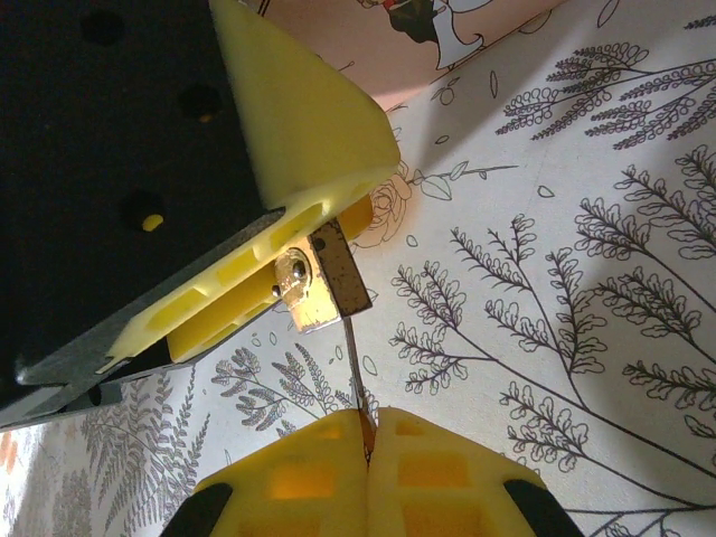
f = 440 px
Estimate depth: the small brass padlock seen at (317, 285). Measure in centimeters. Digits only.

8

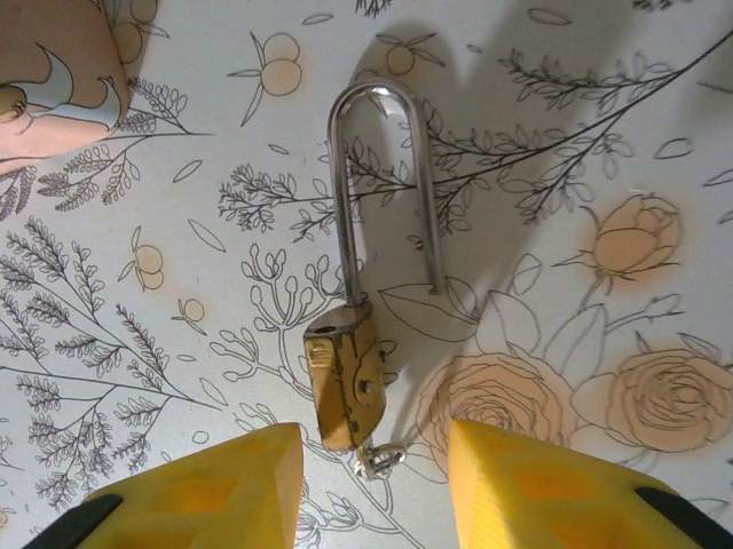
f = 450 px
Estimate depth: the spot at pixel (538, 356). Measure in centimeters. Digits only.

11

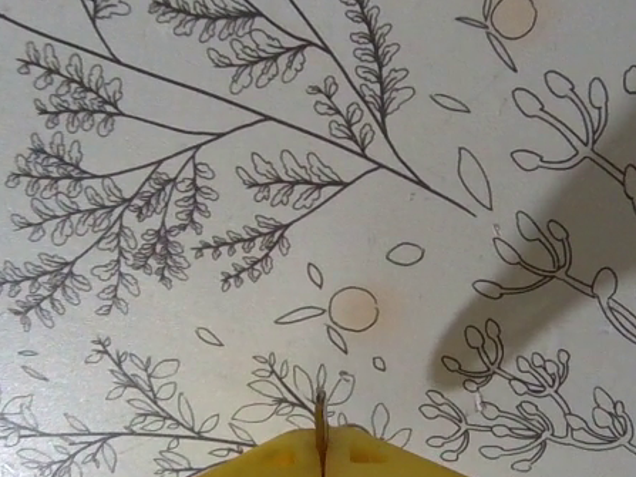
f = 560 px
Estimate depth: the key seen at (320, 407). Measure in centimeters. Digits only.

11

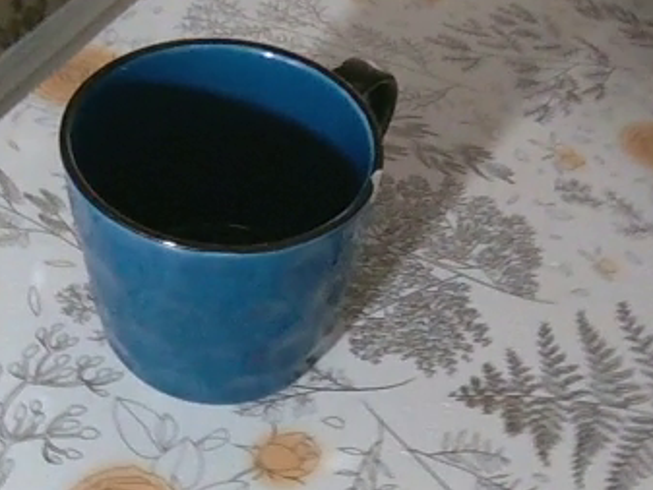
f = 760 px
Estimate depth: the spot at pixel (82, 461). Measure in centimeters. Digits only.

23

